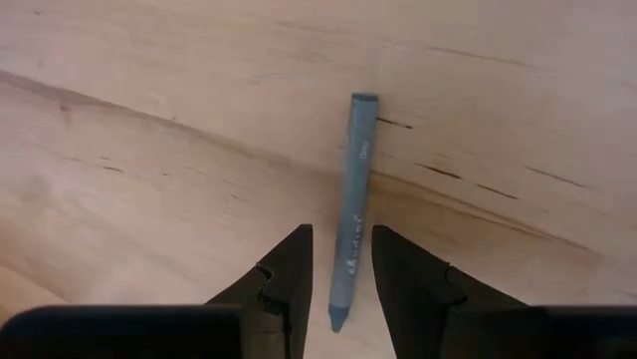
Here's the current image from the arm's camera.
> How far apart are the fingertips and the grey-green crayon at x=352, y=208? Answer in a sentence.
The grey-green crayon at x=352, y=208 lies roughly 0.011 m from the fingertips.
